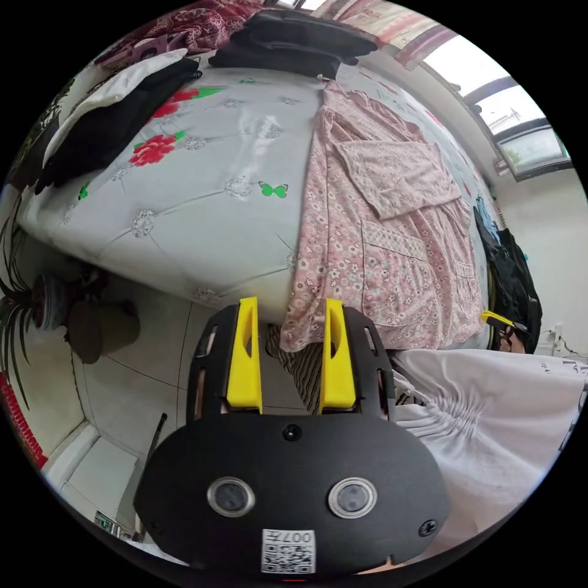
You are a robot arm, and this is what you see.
(1) How far away does the point at (x=243, y=203) sit from the point where this was shot (mm)?
Solution: 171
(2) How far away does the point at (x=353, y=373) sit from the point where this was shot (mm)?
Solution: 72
(3) How far away does the point at (x=400, y=174) sit from the point where this was shot (mm)?
Solution: 243
(4) How far away does the point at (x=329, y=254) sit from the point where this was shot (mm)?
Solution: 184
(5) How far away does the point at (x=272, y=176) sit from the point where this was shot (mm)?
Solution: 184
